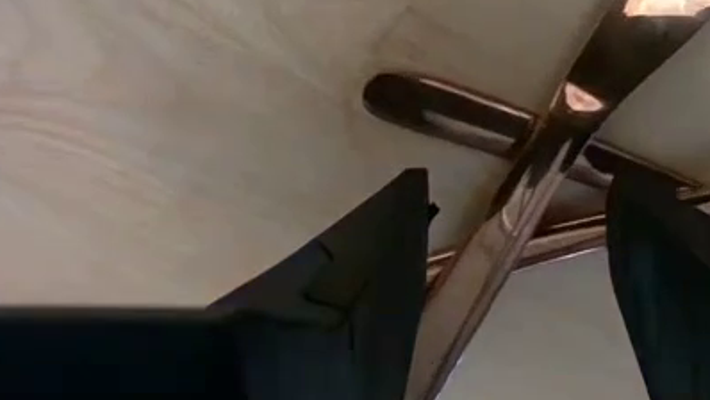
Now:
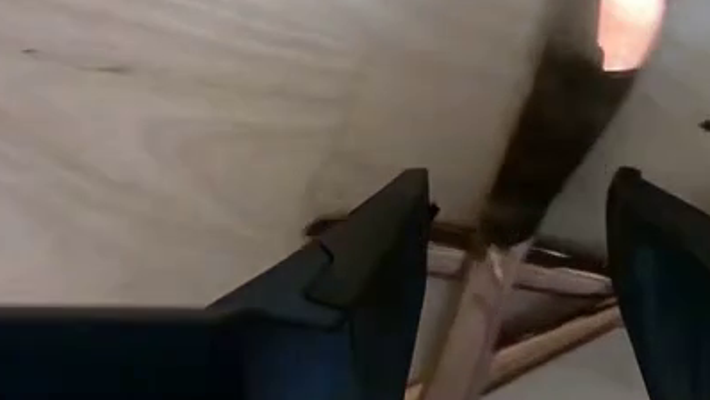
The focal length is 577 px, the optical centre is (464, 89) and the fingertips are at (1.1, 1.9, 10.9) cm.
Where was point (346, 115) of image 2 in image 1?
out of view
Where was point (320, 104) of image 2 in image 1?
out of view
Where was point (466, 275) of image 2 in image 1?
[515, 159]
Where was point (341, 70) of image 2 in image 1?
out of view
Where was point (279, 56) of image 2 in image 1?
out of view
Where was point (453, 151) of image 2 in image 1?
[533, 27]
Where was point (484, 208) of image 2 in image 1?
[550, 95]
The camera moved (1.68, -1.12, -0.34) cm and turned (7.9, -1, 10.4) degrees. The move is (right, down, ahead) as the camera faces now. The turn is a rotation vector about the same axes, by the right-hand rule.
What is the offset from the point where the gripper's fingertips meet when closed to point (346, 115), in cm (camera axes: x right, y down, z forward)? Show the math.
Same point in image 1: out of view, so can't triangulate
Estimated depth ≈ 11.7 cm
Right of the camera = (x - centre x) × depth / focal length = (346 - 464) × 11.7 / 577 = -2.4 cm
Down from the camera = (y - centre y) × depth / focal length = (115 - 89) × 11.7 / 577 = 0.5 cm
From the fingertips = (right, down, depth) - fingertips = (-2.4, 0.5, 11.7) - (1.1, 1.9, 10.9) = (-3.5, -1.4, 0.8) cm
Between the fingers? maybe
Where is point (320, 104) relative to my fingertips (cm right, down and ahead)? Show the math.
Same point in image 1: out of view, so can't triangulate
Estimated depth ≈ 11.6 cm
Right of the camera = (x - centre x) × depth / focal length = (320 - 464) × 11.6 / 577 = -2.9 cm
Down from the camera = (y - centre y) × depth / focal length = (104 - 89) × 11.6 / 577 = 0.3 cm
From the fingertips = (right, down, depth) - fingertips = (-2.9, 0.3, 11.6) - (1.1, 1.9, 10.9) = (-4.0, -1.6, 0.7) cm
Between the fingers? maybe
